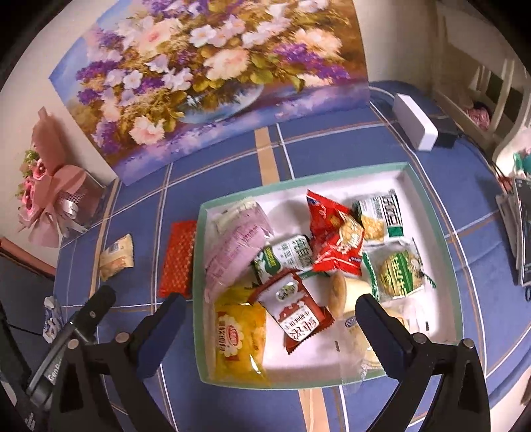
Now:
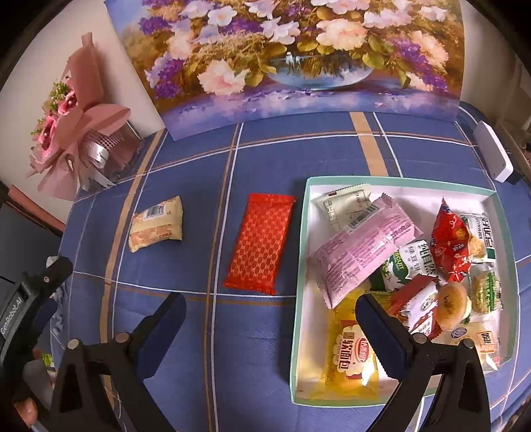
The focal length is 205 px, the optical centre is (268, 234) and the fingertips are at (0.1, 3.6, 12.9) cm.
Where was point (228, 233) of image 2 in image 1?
[161, 257]
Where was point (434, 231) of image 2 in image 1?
[311, 224]
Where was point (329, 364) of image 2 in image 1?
[215, 348]
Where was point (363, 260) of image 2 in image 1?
[223, 263]
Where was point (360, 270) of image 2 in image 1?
[223, 271]
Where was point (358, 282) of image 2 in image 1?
[230, 281]
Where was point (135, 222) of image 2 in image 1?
[102, 258]
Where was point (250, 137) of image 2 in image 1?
[176, 175]
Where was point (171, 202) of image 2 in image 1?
[123, 239]
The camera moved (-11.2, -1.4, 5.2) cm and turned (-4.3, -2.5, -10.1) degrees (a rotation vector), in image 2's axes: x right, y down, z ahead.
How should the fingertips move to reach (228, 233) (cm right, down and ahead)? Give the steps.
Same point in image 1: (161, 257)
Lens distortion: too large to triangulate
Depth: about 24.8 cm
Right of the camera = (x - centre x) * depth / focal length = (228 - 268) * 24.8 / 205 = -4.8 cm
Down from the camera = (y - centre y) * depth / focal length = (233 - 234) * 24.8 / 205 = -0.1 cm
Offset = (right, down, depth) - fingertips = (-4.8, -0.1, 24.8) - (0.1, 3.6, 12.9) = (-4.9, -3.7, 11.9) cm
Between the fingers? no
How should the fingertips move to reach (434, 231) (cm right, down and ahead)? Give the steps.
Same point in image 1: (311, 224)
Lens distortion: too large to triangulate
Depth: about 15.7 cm
Right of the camera: about 16.9 cm
Down from the camera: about -0.3 cm
Offset = (right, down, depth) - fingertips = (16.9, -0.3, 15.7) - (0.1, 3.6, 12.9) = (16.8, -3.9, 2.8) cm
Between the fingers? no
